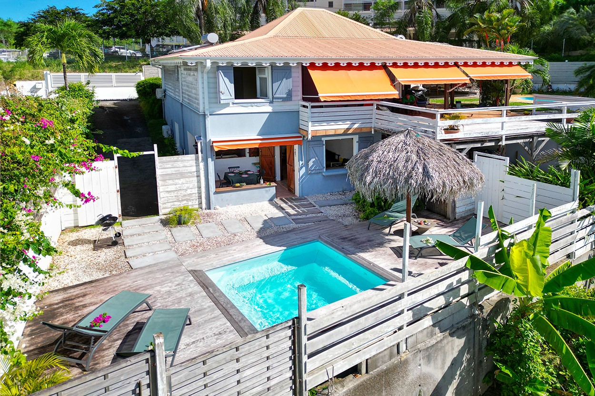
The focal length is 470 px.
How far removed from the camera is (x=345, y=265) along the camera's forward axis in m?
14.4

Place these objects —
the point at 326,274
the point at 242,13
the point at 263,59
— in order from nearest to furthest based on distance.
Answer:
the point at 326,274, the point at 263,59, the point at 242,13

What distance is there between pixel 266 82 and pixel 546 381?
48.1 ft

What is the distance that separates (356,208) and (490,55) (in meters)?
10.9

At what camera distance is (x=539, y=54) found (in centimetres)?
5672

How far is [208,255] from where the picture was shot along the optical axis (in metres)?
14.5

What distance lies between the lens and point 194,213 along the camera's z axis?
18.2 metres

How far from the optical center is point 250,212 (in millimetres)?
18609

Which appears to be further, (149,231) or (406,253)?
(149,231)

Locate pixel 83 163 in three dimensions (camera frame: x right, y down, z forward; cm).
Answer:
(-531, -85, 1159)

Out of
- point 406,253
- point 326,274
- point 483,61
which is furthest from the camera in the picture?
point 483,61

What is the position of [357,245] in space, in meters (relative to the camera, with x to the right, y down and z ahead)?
(1.95, 1.53, 15.16)

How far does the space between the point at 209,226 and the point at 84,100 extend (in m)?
16.3

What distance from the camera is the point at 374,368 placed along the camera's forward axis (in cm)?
883

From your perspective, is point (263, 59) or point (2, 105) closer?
point (2, 105)

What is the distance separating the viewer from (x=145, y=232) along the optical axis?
16.4 metres

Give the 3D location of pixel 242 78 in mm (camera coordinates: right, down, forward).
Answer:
(-3000, -6489, 25344)

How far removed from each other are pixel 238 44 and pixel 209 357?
15950 millimetres

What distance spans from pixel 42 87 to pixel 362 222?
34176 mm

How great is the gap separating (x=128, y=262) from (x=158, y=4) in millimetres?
57581

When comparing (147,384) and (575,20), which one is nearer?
(147,384)

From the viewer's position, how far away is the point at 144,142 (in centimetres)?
2944

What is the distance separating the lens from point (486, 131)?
1880 cm
